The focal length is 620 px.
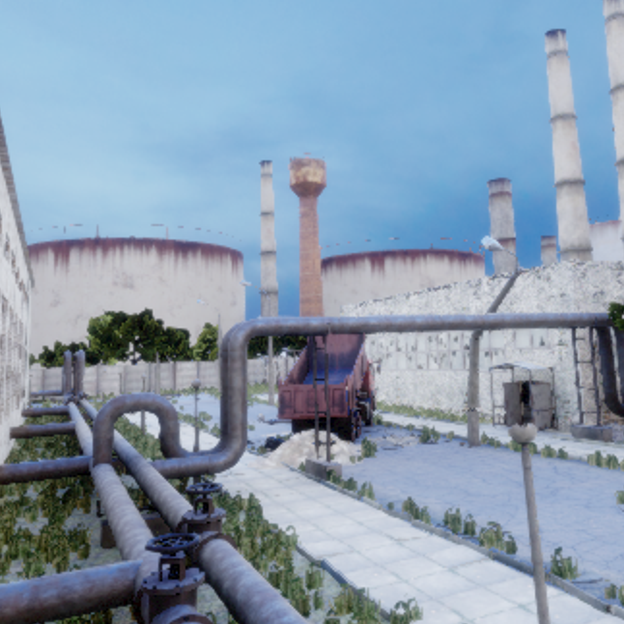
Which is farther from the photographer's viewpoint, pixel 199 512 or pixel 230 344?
pixel 230 344

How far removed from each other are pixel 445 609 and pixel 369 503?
7044 millimetres

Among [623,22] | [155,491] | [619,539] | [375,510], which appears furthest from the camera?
[623,22]

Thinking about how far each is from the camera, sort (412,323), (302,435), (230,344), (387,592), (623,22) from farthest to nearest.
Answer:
(623,22), (302,435), (412,323), (230,344), (387,592)

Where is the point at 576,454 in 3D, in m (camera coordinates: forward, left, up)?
(22.54, -9.86, -5.19)

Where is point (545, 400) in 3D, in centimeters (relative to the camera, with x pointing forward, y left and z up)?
(2941, -1141, -419)

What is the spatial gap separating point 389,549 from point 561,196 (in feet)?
156

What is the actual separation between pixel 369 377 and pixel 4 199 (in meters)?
19.6

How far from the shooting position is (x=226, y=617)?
422 inches

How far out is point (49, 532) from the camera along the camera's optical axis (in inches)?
626

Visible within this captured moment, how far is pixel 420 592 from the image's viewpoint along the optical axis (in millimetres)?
11118

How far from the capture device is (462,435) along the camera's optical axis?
29451 millimetres

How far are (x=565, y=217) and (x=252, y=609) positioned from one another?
171 feet

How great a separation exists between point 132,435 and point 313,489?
58.8 ft

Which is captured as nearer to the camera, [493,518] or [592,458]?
[493,518]

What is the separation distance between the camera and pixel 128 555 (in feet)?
34.3

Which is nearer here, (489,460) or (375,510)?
(375,510)

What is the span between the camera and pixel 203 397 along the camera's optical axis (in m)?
68.7

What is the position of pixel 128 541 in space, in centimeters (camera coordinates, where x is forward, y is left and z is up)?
(1098, 297, -376)

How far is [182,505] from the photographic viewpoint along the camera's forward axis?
13071 mm

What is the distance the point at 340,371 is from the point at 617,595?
2248 centimetres

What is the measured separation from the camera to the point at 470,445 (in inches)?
1036

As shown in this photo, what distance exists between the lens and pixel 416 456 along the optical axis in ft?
80.3
